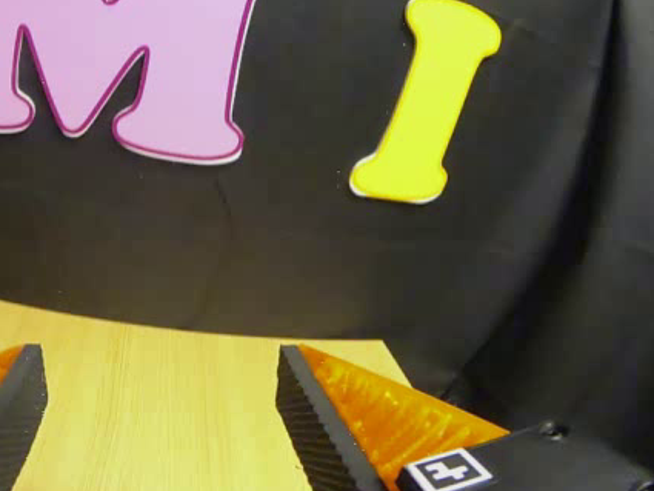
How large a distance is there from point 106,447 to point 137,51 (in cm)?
50.0

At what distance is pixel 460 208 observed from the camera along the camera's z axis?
73.3 centimetres

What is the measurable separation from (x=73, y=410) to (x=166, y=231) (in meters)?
0.283

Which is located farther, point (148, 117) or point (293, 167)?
point (293, 167)

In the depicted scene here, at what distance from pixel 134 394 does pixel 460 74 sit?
0.616 meters

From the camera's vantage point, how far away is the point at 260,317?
747 millimetres

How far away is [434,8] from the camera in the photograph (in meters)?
0.538

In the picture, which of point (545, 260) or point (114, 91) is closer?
point (114, 91)

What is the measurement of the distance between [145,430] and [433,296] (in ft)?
1.658

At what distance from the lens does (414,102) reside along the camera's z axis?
0.599 m

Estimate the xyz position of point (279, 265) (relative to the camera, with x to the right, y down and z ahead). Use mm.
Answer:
(-65, 31, 688)

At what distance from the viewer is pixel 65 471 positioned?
0.418 meters

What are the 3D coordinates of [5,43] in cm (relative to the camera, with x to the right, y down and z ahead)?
(-33.0, -23.6, 39.2)

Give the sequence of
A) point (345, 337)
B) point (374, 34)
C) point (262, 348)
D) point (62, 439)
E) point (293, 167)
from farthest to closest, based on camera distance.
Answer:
1. point (345, 337)
2. point (262, 348)
3. point (293, 167)
4. point (374, 34)
5. point (62, 439)

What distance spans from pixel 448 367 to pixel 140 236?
697 millimetres

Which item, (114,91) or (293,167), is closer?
(114,91)

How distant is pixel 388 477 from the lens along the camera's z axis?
3.62 inches

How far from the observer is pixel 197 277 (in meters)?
0.665

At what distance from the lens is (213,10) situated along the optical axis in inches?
17.69

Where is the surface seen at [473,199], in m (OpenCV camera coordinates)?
(0.227, -0.067, 0.732)

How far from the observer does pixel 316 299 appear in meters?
0.752

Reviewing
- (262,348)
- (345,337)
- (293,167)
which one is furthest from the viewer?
(345,337)

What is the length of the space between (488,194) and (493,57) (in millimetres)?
230
